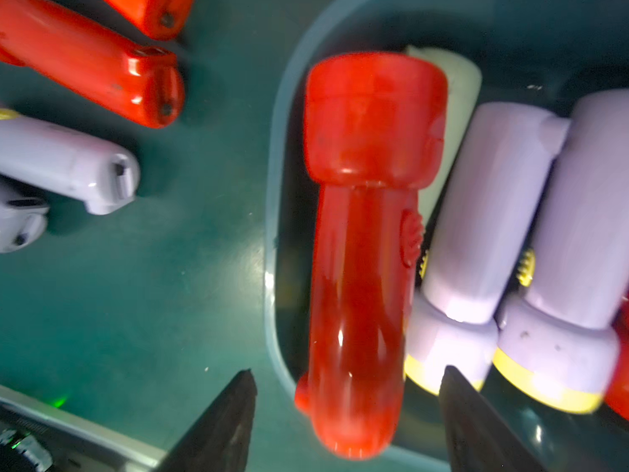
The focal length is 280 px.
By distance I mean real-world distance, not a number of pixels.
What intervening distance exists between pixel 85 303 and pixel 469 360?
273mm

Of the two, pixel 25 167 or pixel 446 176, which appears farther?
pixel 25 167

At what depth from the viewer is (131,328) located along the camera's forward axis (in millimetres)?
233

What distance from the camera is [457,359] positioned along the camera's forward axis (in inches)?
4.75

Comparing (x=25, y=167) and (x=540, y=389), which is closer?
(x=540, y=389)

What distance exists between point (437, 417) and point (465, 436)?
0.163ft

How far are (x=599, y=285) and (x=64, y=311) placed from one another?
347mm

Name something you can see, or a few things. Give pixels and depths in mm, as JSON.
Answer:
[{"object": "pale green flashlight", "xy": [460, 104], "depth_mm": 107}, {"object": "red flashlight", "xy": [355, 252], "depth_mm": 83}, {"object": "storage tub", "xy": [273, 234], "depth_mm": 106}]

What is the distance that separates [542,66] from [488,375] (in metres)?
0.14

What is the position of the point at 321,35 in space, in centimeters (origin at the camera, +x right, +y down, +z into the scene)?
(0.3, -5.8, 8.7)

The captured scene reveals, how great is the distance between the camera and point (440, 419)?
0.12 m

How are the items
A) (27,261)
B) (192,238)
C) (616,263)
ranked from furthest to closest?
(27,261), (192,238), (616,263)

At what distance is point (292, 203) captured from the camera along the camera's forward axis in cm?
10.8

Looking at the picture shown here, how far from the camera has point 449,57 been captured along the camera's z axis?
10.2 cm

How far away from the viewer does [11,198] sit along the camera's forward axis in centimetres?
20.1

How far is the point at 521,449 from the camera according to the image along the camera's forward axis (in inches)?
2.37

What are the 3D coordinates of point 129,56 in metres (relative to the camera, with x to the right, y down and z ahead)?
(-0.087, -0.079, 0.140)

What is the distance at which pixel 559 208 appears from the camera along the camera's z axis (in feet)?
0.36
